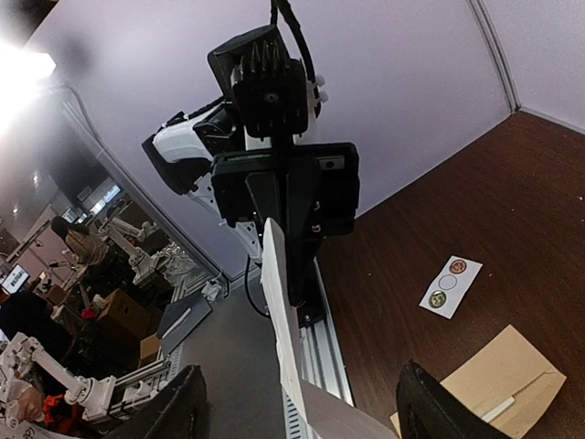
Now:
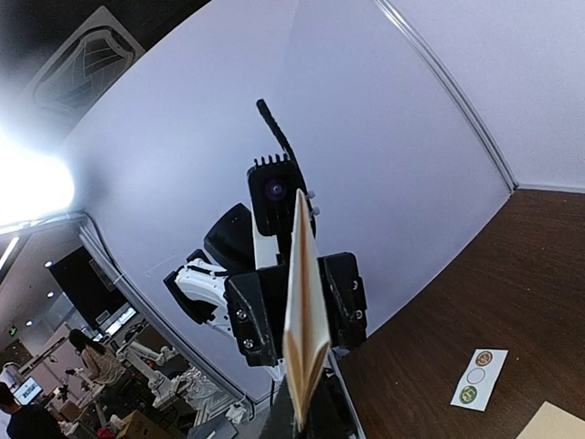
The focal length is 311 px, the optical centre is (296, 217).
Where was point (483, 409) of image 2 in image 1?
[449, 317]
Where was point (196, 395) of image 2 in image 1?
[174, 271]
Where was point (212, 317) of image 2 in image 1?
[195, 188]
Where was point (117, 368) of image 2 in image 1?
[101, 247]
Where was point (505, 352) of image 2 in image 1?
[480, 266]
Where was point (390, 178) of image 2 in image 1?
[390, 69]
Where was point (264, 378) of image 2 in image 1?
[240, 254]
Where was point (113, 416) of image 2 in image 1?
[96, 296]
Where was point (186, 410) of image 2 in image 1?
[164, 287]
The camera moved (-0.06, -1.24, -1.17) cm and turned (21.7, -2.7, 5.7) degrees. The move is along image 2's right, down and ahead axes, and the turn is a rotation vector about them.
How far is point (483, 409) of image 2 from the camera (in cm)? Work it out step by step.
In image 1: (449, 317)
Lens distortion: too large to triangulate
Depth: about 35.0 cm
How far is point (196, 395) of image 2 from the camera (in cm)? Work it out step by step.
In image 1: (174, 271)
Lens distortion: too large to triangulate
Depth: about 97.0 cm
